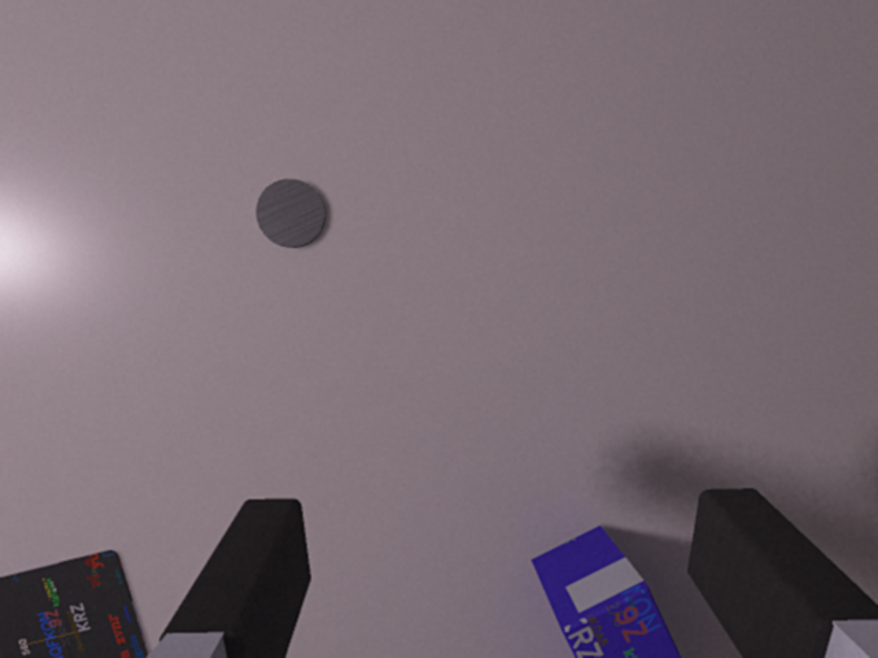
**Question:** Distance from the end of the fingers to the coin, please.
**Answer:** About 13.0 centimetres from the coin.

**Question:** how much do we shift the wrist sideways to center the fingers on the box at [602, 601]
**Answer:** From here, 4.1 centimetres to the right.

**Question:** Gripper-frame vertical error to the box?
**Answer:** Approximately 6.2 centimetres down.

